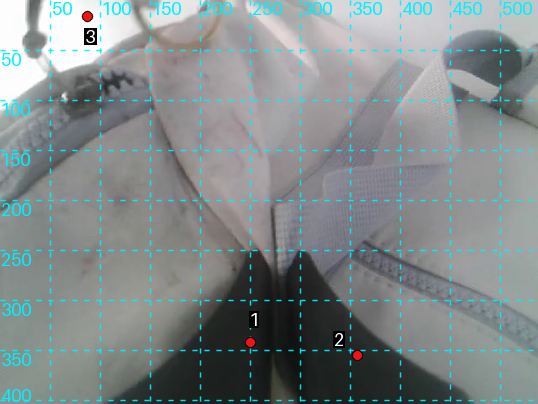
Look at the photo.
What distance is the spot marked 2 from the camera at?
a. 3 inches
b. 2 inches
a.
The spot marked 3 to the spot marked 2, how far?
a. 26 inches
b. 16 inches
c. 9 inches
b.
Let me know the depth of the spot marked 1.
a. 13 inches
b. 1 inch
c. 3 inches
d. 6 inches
c.
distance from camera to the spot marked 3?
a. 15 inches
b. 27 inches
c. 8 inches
a.
